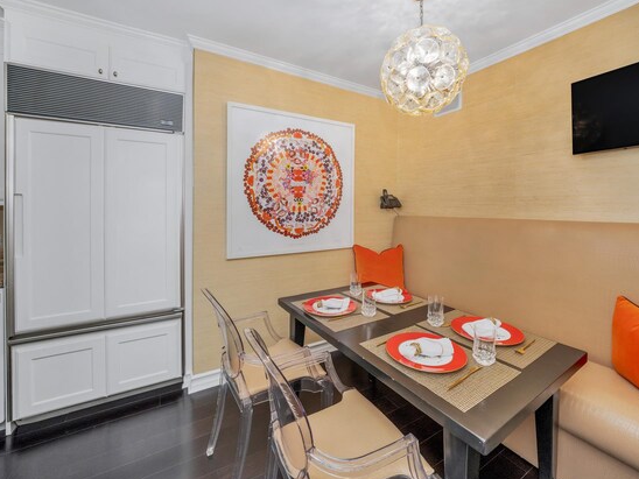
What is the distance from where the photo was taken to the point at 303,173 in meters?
2.56

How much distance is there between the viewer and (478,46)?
2184 mm

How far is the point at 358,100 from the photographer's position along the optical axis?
2891 mm

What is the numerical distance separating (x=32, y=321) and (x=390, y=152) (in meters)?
3.15

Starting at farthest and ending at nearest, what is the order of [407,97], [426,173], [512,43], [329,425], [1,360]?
[426,173], [512,43], [1,360], [407,97], [329,425]

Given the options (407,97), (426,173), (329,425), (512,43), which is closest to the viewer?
(329,425)

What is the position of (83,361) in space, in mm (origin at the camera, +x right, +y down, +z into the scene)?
(-1528, 793, 1912)

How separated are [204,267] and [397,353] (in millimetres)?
1569

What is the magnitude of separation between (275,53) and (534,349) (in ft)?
8.32

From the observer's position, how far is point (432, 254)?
2560 millimetres

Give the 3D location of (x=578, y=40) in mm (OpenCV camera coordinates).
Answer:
(1644, -1263, 1856)

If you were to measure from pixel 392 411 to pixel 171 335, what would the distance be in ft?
5.42

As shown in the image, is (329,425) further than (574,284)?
No

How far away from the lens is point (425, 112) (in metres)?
1.50

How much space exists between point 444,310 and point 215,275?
64.4 inches

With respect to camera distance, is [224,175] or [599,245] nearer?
[599,245]

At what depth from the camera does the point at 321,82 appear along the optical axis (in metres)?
2.66

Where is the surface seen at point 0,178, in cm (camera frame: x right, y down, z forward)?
(-200, -38, 186)

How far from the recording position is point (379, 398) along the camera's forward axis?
2110 mm

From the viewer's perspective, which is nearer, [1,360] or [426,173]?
[1,360]

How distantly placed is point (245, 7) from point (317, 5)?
1.45ft

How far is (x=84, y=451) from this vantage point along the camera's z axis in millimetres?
1642

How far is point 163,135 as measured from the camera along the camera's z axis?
2.10 m
